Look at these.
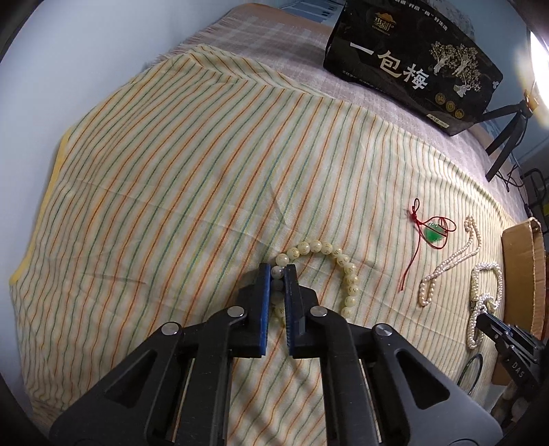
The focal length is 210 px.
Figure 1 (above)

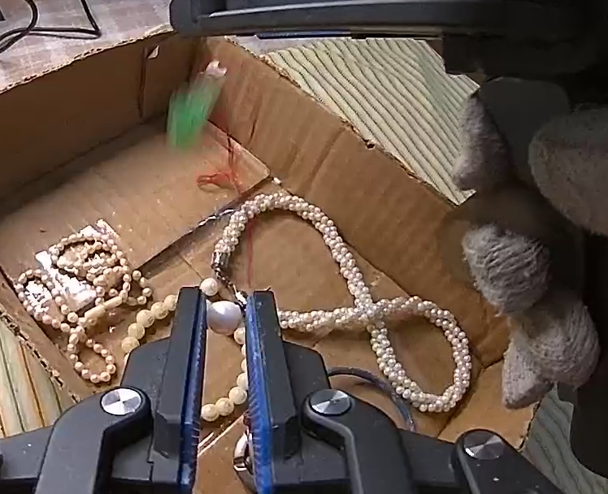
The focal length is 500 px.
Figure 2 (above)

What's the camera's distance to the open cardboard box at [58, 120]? It's about 22.8cm away.
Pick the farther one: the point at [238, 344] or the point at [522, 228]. The point at [238, 344] is the more distant one.
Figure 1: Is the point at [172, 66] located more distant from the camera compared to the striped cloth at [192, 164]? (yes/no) yes
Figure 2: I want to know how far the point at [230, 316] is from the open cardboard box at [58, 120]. Around 13.2cm, point to point.
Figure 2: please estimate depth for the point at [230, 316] Depth: 23.1cm.
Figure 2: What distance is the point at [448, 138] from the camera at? About 36.6cm.
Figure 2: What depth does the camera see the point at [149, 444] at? Its depth is about 7.4cm.
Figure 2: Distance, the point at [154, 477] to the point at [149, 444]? approx 0.8cm
